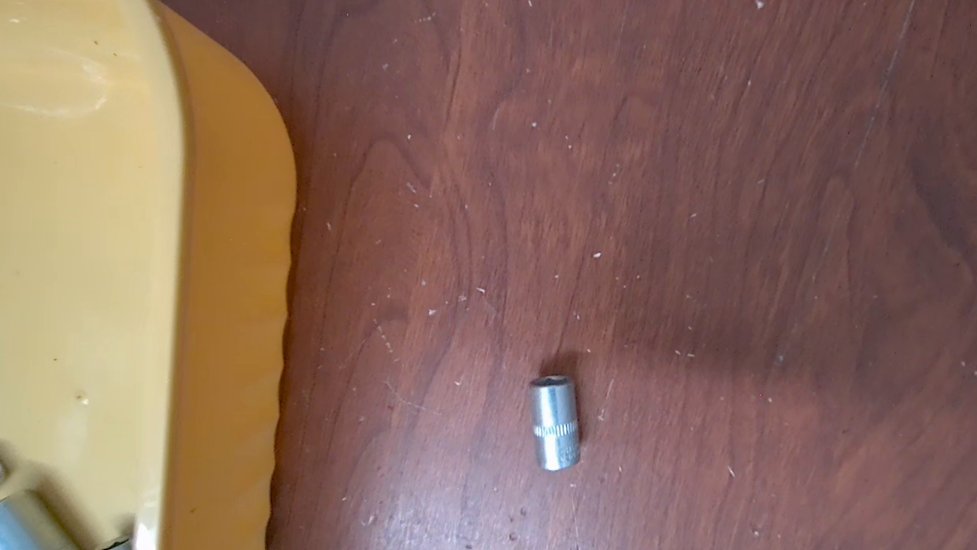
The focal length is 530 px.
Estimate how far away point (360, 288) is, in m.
0.17
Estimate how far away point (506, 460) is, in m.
0.17
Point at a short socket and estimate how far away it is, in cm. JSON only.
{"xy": [552, 393], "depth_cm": 15.4}
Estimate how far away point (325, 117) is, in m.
0.17
